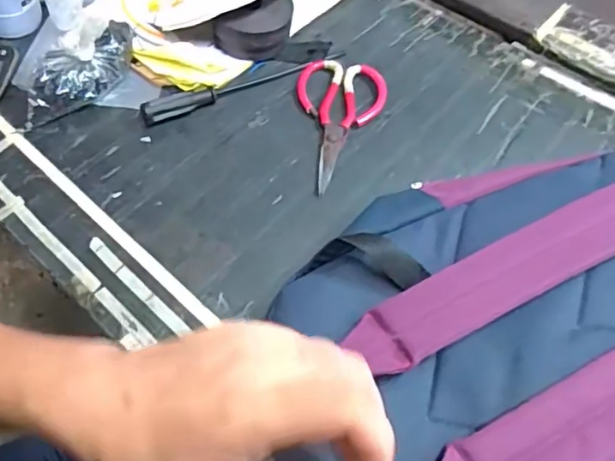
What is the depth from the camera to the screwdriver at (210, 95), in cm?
65.8
